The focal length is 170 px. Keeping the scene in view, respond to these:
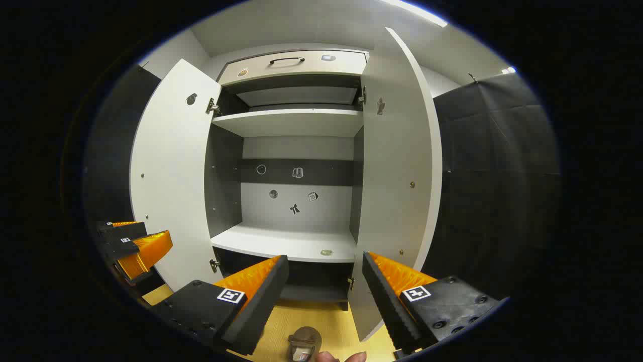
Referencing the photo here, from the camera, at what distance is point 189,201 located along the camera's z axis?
330mm

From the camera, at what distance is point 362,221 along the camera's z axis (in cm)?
37.5

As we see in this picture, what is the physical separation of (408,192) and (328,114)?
33.9cm

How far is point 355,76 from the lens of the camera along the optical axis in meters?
0.384

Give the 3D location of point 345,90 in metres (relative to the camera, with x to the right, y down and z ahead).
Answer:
(0.085, -0.397, 0.497)

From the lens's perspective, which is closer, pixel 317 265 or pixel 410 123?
pixel 410 123

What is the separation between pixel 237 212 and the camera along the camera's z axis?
65.5 centimetres

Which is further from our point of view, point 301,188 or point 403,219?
point 301,188

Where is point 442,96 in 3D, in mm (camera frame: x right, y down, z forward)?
(900, -754, 770)

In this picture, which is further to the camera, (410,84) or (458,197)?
(458,197)

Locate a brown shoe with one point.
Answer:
(303,342)

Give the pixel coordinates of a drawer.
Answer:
(296, 63)

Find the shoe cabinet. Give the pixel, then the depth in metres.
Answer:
(296, 151), 0.690 metres

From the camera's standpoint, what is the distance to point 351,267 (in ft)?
1.474

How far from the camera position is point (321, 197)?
2.298 ft

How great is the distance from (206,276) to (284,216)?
1.499 feet

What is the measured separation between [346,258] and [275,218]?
414 millimetres

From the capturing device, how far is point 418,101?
14.0 cm

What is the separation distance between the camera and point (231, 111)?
49.0cm

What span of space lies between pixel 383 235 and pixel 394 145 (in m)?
0.167

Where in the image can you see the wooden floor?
(311,322)
